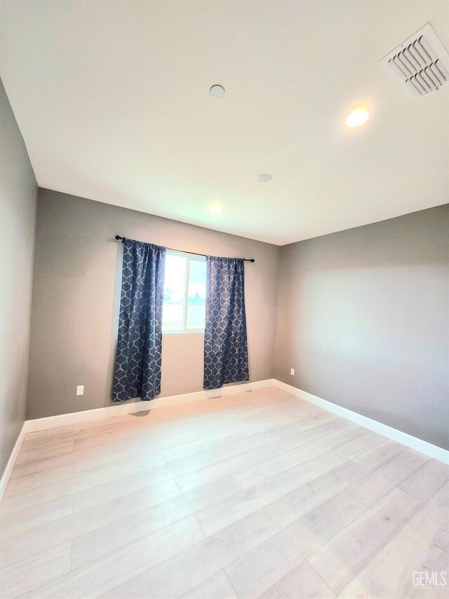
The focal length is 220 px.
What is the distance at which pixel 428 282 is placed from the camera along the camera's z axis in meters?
2.31

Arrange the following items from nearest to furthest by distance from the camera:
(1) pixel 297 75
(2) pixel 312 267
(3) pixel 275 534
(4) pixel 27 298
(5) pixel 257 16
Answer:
(5) pixel 257 16 → (1) pixel 297 75 → (3) pixel 275 534 → (4) pixel 27 298 → (2) pixel 312 267

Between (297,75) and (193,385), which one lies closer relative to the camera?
(297,75)

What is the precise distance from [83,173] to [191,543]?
2.88 metres

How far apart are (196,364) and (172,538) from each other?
6.64ft

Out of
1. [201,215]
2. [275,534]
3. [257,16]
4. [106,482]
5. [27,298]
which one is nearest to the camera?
[257,16]

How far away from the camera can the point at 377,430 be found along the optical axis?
2590 mm

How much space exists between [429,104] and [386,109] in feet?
0.66

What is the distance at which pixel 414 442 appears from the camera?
7.57 ft

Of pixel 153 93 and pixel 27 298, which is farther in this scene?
pixel 27 298

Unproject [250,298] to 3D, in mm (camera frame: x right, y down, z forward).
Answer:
(436, -12, 3752)

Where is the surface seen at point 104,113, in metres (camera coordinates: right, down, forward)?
(-0.74, -1.14, 1.35)

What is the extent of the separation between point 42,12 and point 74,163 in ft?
3.64

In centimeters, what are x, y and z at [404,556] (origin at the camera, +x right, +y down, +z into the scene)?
(104, 148, 127)

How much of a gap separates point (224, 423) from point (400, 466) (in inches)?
68.2

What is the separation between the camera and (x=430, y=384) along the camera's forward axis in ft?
7.41

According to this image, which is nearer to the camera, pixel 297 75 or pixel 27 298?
pixel 297 75

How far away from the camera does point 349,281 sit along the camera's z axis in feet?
9.82

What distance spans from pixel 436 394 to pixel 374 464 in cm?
96

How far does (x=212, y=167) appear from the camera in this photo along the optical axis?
6.02 ft

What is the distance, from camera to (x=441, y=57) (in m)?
0.97

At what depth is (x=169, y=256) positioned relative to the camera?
3107 millimetres

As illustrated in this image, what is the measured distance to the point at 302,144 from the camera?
152 cm
